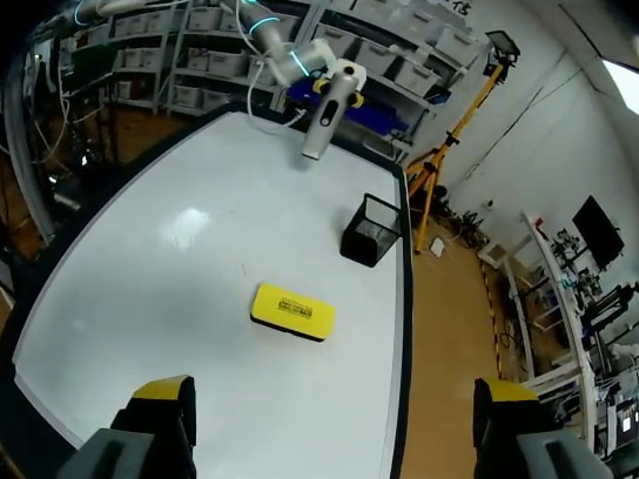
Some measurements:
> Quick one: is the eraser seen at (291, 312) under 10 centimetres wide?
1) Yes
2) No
1
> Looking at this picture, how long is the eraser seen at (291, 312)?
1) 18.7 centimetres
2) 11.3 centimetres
2
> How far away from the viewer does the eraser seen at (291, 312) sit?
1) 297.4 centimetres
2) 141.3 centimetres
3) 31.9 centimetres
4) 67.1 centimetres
3
